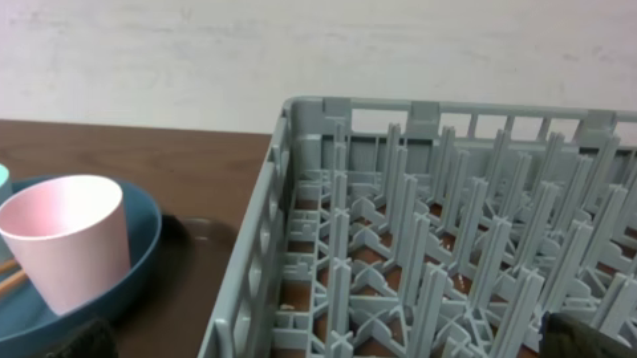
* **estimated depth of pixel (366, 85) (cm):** 57.1
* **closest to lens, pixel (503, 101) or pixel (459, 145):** pixel (459, 145)
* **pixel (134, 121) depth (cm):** 62.3
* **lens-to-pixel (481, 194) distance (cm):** 33.9
